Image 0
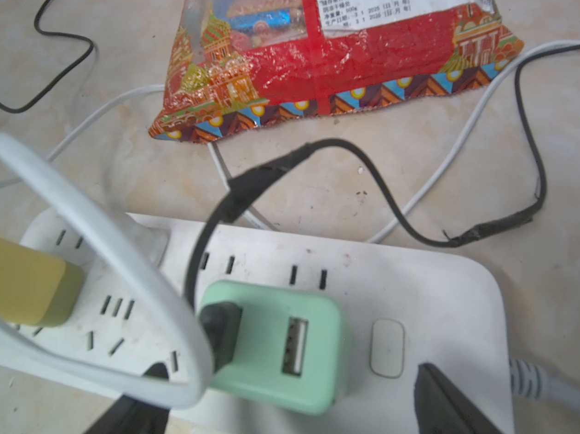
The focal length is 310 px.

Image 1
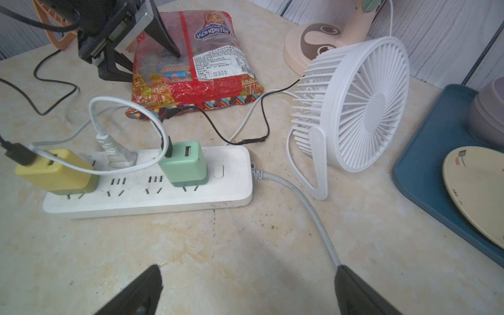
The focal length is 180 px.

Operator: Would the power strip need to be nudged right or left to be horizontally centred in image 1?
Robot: right
